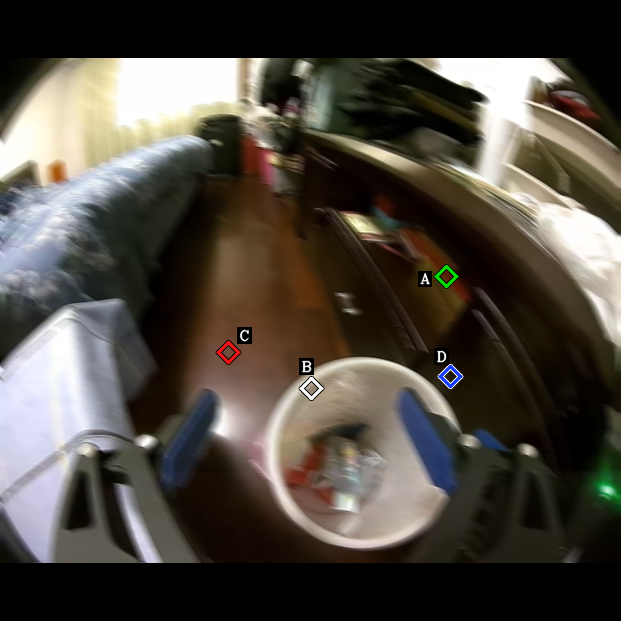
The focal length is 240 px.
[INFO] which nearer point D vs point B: Point B.
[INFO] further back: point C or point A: Point C.
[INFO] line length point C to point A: 67.4cm.
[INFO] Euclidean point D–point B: 22.1cm.
